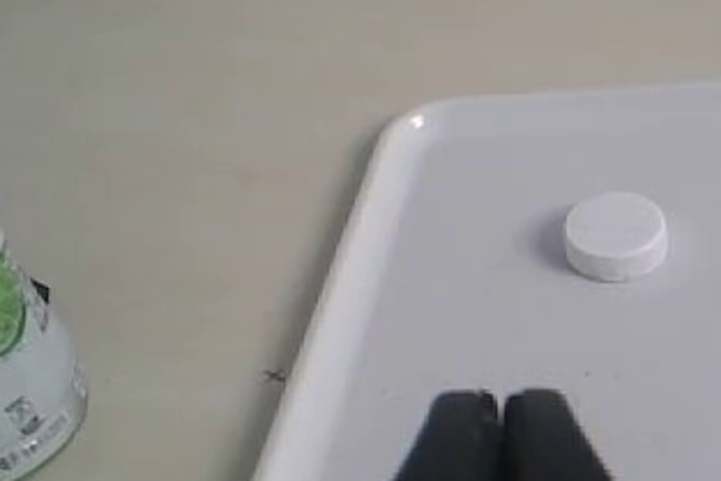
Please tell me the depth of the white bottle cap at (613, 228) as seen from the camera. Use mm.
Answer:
roughly 438 mm
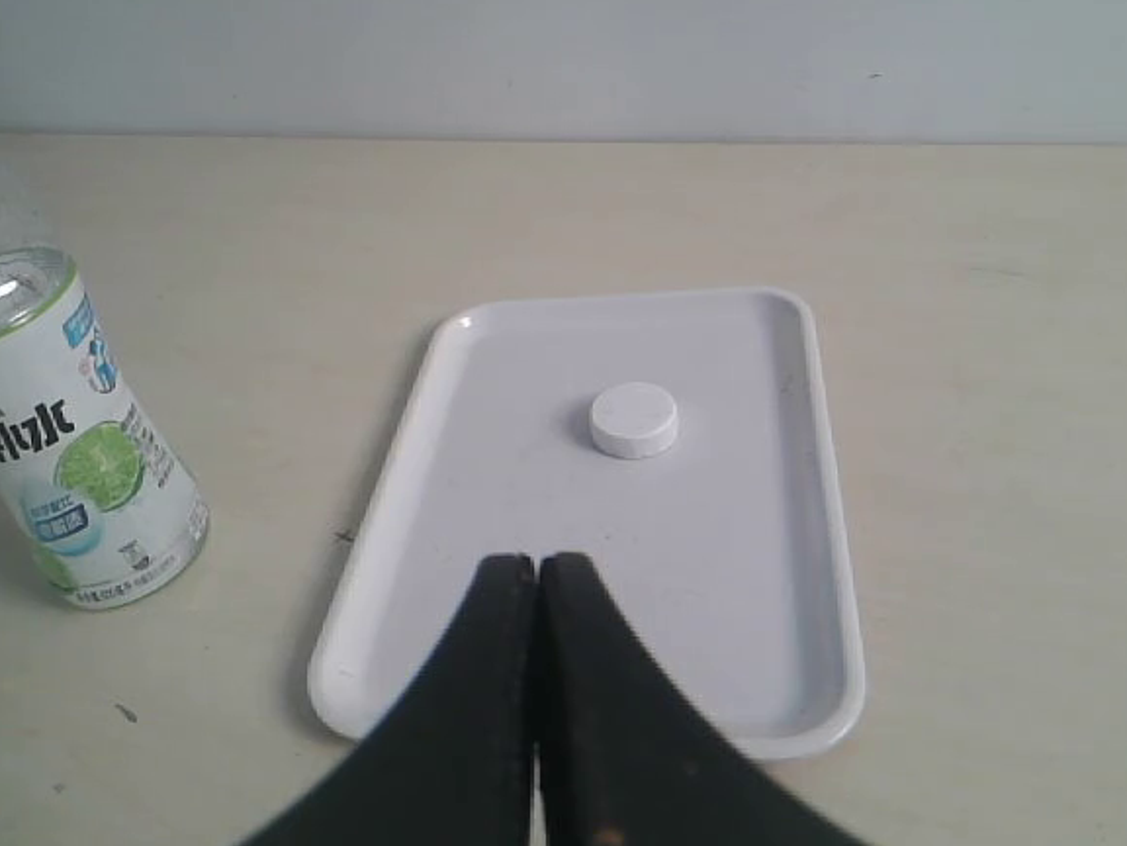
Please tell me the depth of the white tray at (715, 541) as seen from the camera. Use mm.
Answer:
roughly 388 mm
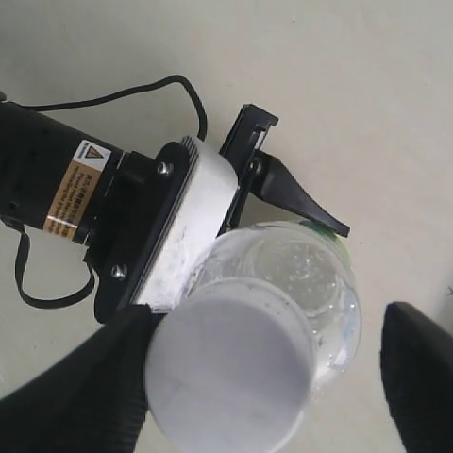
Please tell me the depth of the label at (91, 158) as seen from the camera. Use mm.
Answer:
roughly 241 mm
